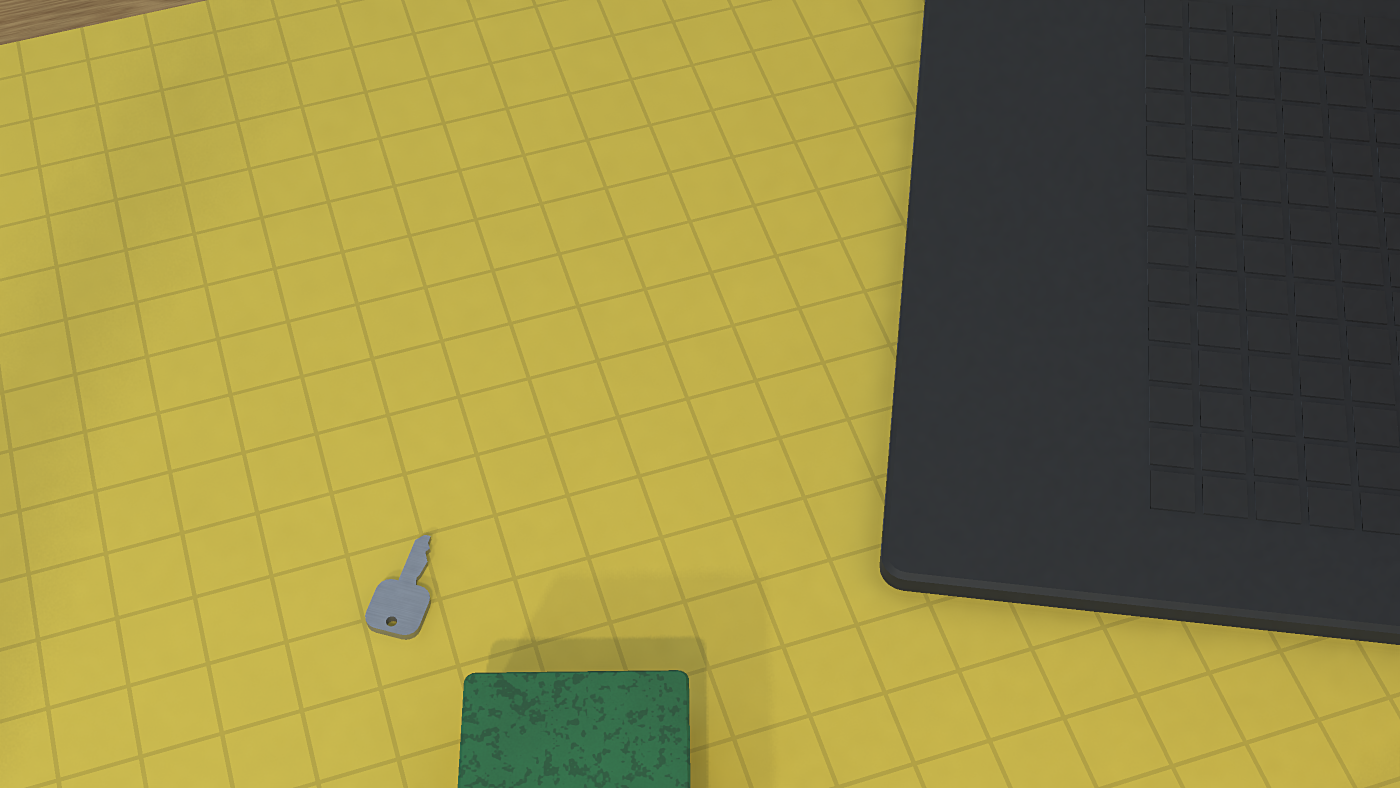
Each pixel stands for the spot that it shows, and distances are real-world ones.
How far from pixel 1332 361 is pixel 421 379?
0.350m

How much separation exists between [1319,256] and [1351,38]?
12.5 cm

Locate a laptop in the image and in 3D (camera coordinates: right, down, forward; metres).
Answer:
[1154,313], at (0.177, -0.031, 0.747)

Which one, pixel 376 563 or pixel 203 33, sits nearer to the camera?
pixel 376 563

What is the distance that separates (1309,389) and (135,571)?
0.441m

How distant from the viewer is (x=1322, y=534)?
0.692m

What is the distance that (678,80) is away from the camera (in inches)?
32.79

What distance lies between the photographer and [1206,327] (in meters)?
0.743

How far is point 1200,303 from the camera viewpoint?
2.459 ft

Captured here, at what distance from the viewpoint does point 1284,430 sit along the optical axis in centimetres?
71.6

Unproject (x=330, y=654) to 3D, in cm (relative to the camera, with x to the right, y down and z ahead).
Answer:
(-13.0, 9.2, 67.7)

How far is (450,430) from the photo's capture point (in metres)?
0.730

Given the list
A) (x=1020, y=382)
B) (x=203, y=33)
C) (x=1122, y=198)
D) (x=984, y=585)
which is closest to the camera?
(x=984, y=585)

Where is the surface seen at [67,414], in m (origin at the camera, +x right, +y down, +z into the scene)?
(-0.242, 0.008, 0.734)

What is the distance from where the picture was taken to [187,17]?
85.3 cm

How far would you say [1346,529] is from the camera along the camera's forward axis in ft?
2.274

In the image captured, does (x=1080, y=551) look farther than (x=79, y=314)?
No

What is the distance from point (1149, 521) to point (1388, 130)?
0.226 m
